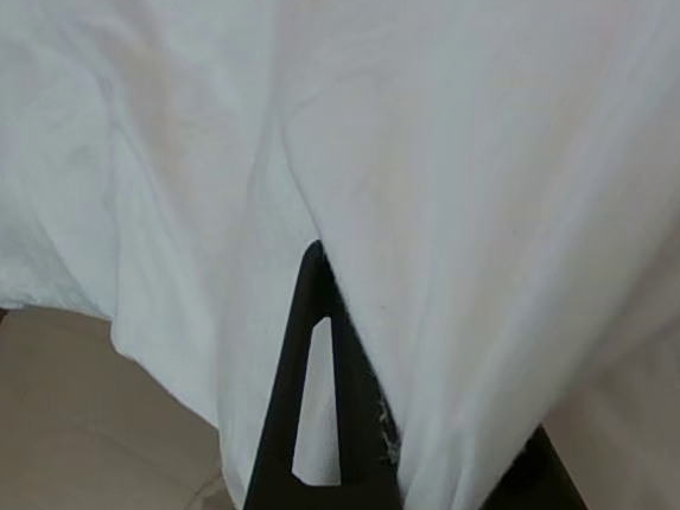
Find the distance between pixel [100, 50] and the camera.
Around 74.9 cm.
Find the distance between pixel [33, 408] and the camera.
Around 181.8 cm.
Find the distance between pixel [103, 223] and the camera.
Around 71.0 cm.
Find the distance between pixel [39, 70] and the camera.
Around 85.1 cm.
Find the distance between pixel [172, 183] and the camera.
Around 58.5 cm.
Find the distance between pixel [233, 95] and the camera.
Around 59.7 cm.
